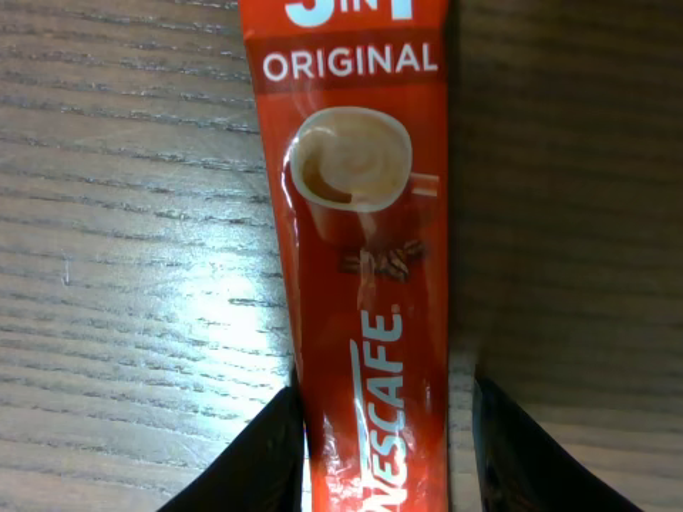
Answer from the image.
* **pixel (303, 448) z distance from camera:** 10 cm
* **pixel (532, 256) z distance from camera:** 8 cm
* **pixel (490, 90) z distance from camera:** 7 cm
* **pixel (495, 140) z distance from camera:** 8 cm
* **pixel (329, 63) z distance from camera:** 7 cm
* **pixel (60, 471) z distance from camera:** 11 cm
